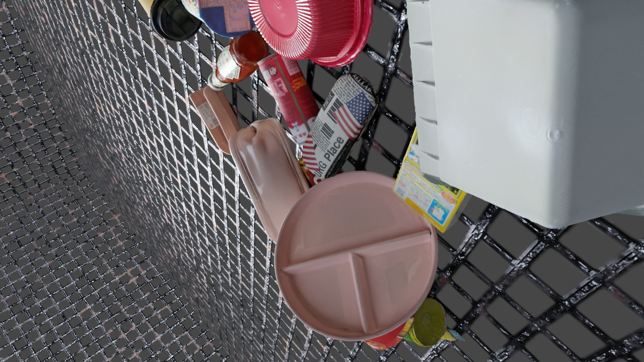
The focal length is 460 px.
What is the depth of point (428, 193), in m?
0.52
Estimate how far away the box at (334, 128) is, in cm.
62.0
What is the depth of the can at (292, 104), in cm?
67.3
